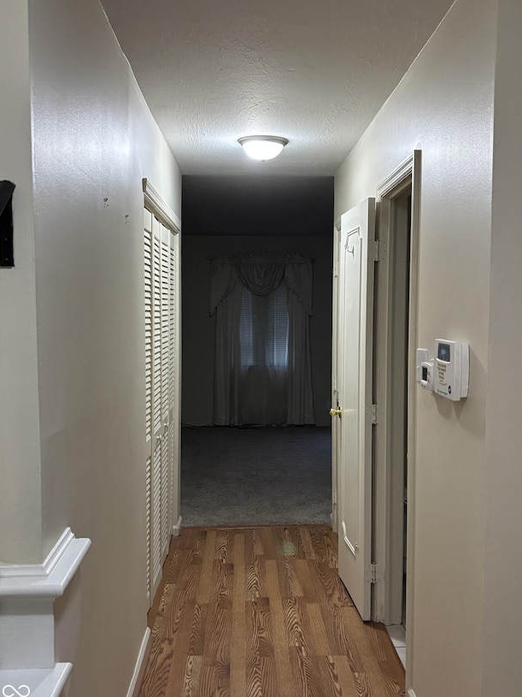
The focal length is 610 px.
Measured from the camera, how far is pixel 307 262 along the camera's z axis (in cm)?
801

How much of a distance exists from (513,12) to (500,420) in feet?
3.45

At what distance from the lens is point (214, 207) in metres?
5.75

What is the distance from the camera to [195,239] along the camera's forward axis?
26.5ft

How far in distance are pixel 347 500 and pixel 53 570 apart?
2390mm

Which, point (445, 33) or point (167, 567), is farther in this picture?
point (167, 567)

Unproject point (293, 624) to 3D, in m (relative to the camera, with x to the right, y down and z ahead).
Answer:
(0.16, 1.38, 3.03)

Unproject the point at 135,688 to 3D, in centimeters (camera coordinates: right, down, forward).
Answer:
(-49, 132, 236)

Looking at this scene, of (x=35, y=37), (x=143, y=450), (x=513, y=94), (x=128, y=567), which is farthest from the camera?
(x=143, y=450)

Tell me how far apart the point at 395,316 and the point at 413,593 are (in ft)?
4.24

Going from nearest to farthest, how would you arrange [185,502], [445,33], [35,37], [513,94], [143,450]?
[35,37], [513,94], [445,33], [143,450], [185,502]

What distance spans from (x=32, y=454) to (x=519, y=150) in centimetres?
140

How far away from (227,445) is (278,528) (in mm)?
2725

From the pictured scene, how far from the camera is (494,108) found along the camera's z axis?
1.57m

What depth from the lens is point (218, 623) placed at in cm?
304

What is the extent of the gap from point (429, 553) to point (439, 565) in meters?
0.11

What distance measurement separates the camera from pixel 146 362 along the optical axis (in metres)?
2.96

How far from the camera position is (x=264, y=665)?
2.66m

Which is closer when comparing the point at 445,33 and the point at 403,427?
the point at 445,33

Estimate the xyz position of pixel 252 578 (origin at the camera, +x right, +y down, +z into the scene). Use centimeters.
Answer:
(-5, 136, 358)

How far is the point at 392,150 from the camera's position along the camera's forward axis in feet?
8.64

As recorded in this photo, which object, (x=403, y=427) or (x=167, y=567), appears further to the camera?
(x=167, y=567)

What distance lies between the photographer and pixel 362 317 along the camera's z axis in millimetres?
3039
